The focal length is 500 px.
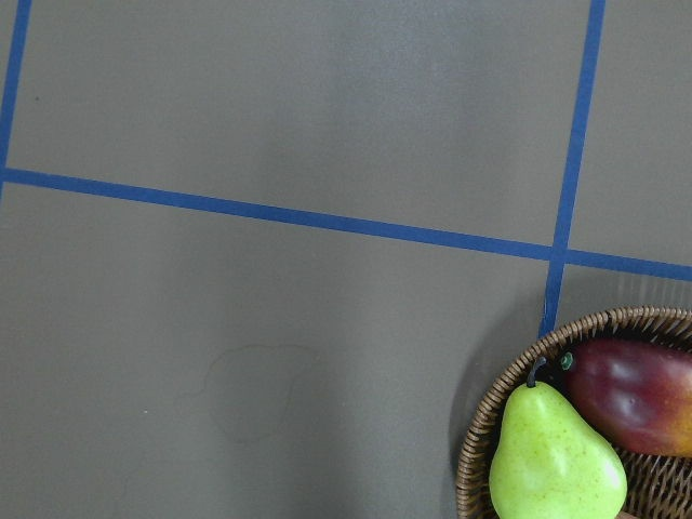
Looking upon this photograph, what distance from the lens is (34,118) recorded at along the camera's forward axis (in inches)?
14.09

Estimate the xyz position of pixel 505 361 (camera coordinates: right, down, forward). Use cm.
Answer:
(11.1, 7.2, 34.7)

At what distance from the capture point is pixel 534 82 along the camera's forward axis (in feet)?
1.128

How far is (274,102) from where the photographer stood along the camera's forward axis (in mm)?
351

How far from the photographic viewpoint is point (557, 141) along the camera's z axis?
344 mm

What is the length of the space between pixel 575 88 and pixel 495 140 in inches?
2.56

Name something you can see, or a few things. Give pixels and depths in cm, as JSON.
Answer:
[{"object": "dark red fruit", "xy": [634, 395], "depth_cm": 28.3}, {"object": "green pear", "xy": [557, 465], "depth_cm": 27.7}]

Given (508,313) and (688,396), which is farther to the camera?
(508,313)

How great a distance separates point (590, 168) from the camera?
343 millimetres

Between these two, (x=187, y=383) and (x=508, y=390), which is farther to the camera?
(x=187, y=383)

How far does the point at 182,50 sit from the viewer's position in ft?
1.159

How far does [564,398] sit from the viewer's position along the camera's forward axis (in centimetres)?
29.8

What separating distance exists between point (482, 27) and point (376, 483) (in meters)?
0.327

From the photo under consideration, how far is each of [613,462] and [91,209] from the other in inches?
14.72

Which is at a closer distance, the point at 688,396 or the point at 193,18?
the point at 688,396

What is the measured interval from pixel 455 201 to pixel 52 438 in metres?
0.335

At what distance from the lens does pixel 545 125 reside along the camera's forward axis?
1.129ft

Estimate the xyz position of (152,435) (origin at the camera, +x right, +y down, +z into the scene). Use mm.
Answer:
(-138, 127, 357)
